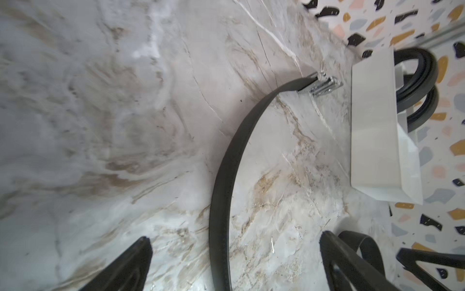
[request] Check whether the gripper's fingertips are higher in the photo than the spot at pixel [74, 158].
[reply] no
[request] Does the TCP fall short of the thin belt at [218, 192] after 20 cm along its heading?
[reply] no
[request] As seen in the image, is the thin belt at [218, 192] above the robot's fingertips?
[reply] yes
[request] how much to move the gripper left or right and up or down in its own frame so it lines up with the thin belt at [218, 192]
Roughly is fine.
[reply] left by 1 cm, down by 2 cm
